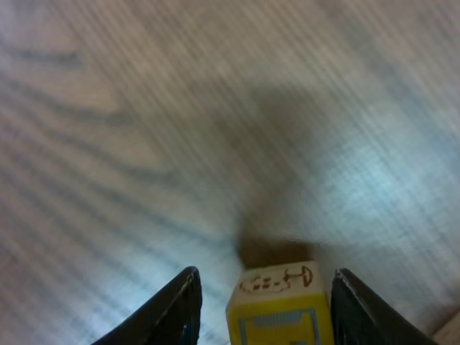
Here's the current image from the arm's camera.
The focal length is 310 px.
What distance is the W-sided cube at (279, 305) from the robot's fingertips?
about 0.4 in
